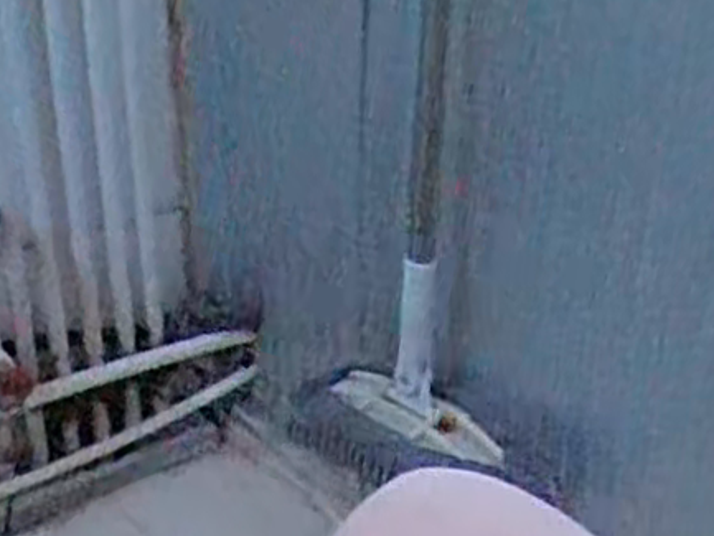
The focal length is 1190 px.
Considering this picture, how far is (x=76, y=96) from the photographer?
3.395ft

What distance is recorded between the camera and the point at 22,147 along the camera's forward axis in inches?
40.67

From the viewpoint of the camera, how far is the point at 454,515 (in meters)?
0.536

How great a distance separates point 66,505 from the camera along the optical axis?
1.176 m

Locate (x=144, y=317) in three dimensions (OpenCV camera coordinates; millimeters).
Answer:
(-208, 48, 1158)

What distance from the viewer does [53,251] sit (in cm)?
108.6

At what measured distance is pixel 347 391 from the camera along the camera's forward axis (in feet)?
3.233

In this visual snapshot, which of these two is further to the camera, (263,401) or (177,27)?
(263,401)

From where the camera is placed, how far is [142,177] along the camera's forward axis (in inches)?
43.21

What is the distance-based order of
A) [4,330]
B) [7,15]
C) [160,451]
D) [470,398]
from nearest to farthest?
[470,398] → [7,15] → [4,330] → [160,451]

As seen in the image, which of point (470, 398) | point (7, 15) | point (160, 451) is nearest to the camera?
point (470, 398)

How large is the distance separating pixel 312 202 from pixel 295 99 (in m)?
0.142

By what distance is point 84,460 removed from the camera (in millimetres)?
1180

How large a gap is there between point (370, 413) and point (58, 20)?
417 millimetres

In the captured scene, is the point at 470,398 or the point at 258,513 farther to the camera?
the point at 258,513

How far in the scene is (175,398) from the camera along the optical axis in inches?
47.51

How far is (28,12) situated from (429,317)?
42.6 cm

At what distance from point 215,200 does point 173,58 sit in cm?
14.5

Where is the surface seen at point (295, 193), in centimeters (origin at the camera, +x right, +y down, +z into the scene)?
(-5.6, -6.7, 109.2)

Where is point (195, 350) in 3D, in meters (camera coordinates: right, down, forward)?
(-0.162, 0.082, 1.186)

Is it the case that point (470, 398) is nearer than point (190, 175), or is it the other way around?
point (470, 398)

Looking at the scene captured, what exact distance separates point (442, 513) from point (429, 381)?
37.9cm

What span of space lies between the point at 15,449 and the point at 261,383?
10.05 inches
